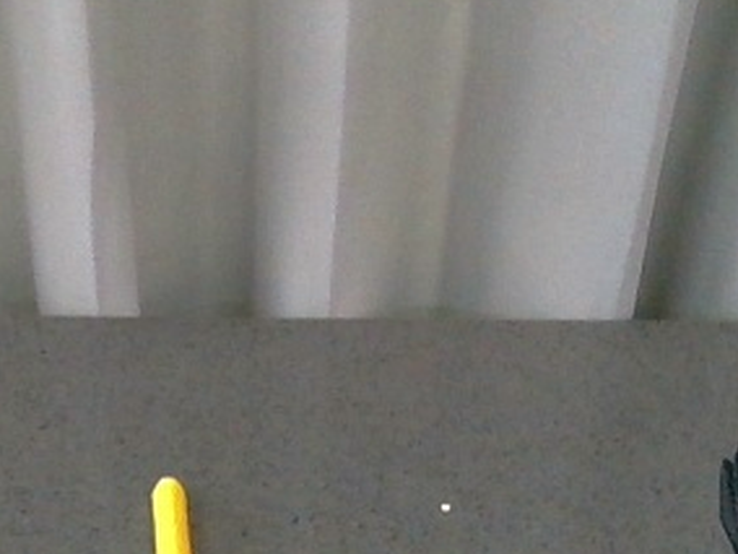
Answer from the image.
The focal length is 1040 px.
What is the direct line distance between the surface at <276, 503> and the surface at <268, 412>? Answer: 2.8 in
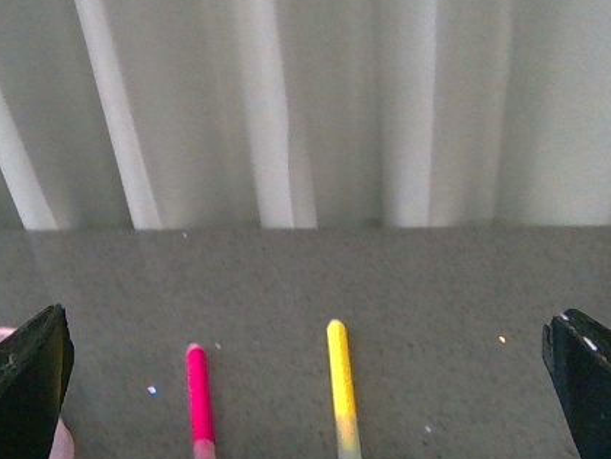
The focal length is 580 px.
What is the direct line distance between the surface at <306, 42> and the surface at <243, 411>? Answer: 13.3 in
